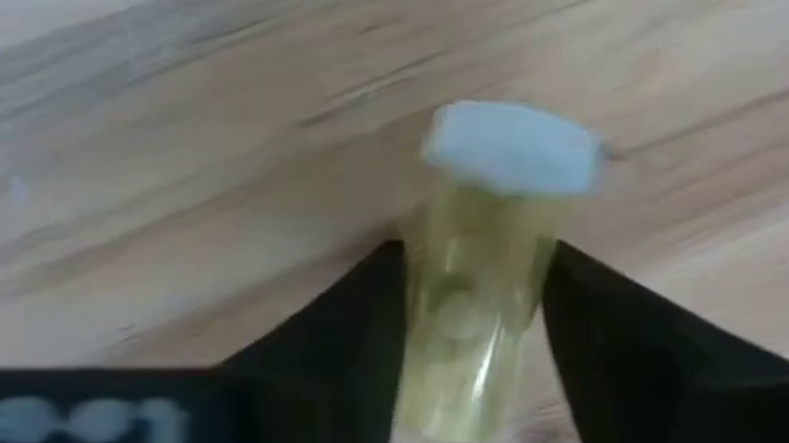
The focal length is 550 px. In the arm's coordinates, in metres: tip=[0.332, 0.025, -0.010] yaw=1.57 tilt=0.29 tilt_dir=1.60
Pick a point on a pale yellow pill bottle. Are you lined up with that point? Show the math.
Pale yellow pill bottle: pixel (479, 285)
Going straight down, the gripper lands at: (479, 266)
Gap right in the picture ~ -0.004 m
Gap up in the picture ~ 0.003 m
Picture right, in the arm's axes = (cos(yaw), sin(yaw)) = (cos(1.57), sin(1.57)) = (0.001, 1.000)
Picture up, in the arm's axes = (-sin(yaw), cos(yaw)) = (-1.000, 0.001)
Move = gap right * picture right + gap up * picture up = -0.004 * (0.001, 1.000) + 0.003 * (-1.000, 0.001) = (-0.003, -0.004) m
New position = tip + move = (0.332, 0.025) + (-0.003, -0.004) = (0.329, 0.021) m
Length of the move = sqrt((-0.003)**2 + (-0.004)**2) = 0.005 m
Lined up (within 0.02 m)? 0.005 < 0.02, so yes
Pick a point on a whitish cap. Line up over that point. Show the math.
Whitish cap: pixel (513, 147)
Going straight down, the gripper lands at: (479, 266)
Gap right in the picture ~ 0.002 m
Gap up in the picture ~ 0.027 m
Picture right, in the arm's axes = (cos(yaw), sin(yaw)) = (cos(1.57), sin(1.57)) = (0.001, 1.000)
Picture up, in the arm's axes = (-sin(yaw), cos(yaw)) = (-1.000, 0.001)
Move = gap right * picture right + gap up * picture up = 0.002 * (0.001, 1.000) + 0.027 * (-1.000, 0.001) = (-0.027, 0.002) m
New position = tip + move = (0.332, 0.025) + (-0.027, 0.002) = (0.305, 0.027) m
Length of the move = sqrt((-0.027)**2 + 0.002**2) = 0.027 m
Lined up before the move (within 0.02 m)? 0.027 >= 0.02, so no
